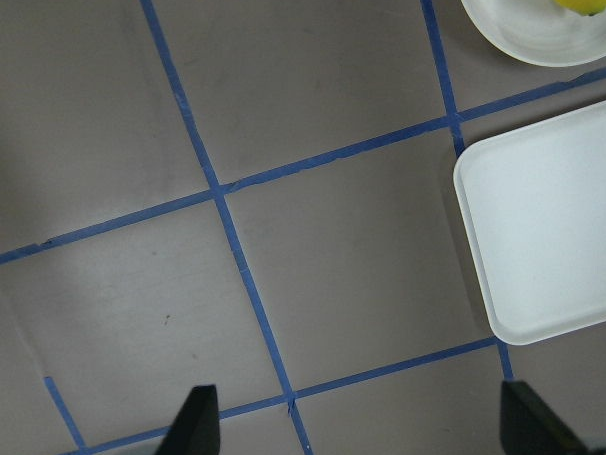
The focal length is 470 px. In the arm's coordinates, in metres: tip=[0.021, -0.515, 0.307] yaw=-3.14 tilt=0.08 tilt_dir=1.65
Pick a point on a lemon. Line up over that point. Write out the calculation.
Lemon: pixel (585, 0)
Going straight down, the gripper lands at: (332, 225)
Gap right in the picture ≈ 0.206 m
Gap up in the picture ≈ 0.191 m
Picture right, in the arm's axes = (cos(yaw), sin(yaw)) = (cos(-3.14), sin(-3.14)) = (-1.000, -0.002)
Picture up, in the arm's axes = (-sin(yaw), cos(yaw)) = (0.002, -1.000)
Move = gap right * picture right + gap up * picture up = 0.206 * (-1.000, -0.002) + 0.191 * (0.002, -1.000) = (-0.206, -0.191) m
Goal = tip + move = (0.021, -0.515) + (-0.206, -0.191) = (-0.185, -0.706) m
Distance to move = sqrt((-0.206)^2 + (-0.191)^2) = 0.281 m
Lined up before moving (within 0.02 m)? 0.281 >= 0.02, so no
